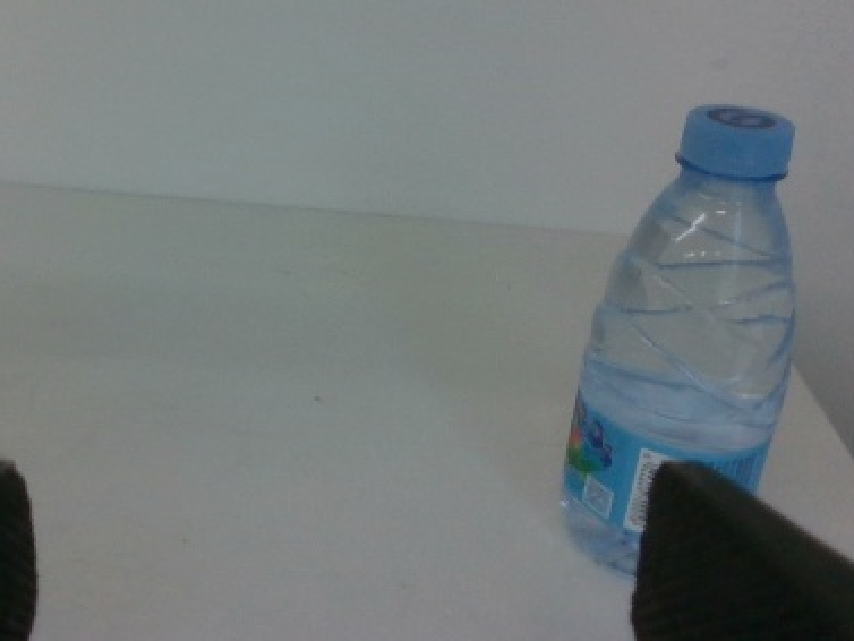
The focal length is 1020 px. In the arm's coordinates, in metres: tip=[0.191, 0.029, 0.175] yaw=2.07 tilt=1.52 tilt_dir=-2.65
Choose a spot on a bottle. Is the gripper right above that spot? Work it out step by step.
Bottle: pixel (689, 343)
Going straight down, the gripper lands: below the image
Error right in the image: about 0.120 m
Error up in the image: about 0.185 m
Image right, in the arm's axes = (cos(yaw), sin(yaw)) = (cos(2.07), sin(2.07)) = (-0.479, 0.878)
Image up, in the arm's axes = (-sin(yaw), cos(yaw)) = (-0.878, -0.479)
Move = error right * image right + error up * image up = 0.120 * (-0.479, 0.878) + 0.185 * (-0.878, -0.479) = (-0.220, 0.017) m
New position = tip + move = (0.191, 0.029) + (-0.220, 0.017) = (-0.029, 0.046) m
Distance to move = sqrt((-0.220)^2 + 0.017^2) = 0.221 m
Lined up (within 0.02 m)? 0.221 >= 0.02, so no
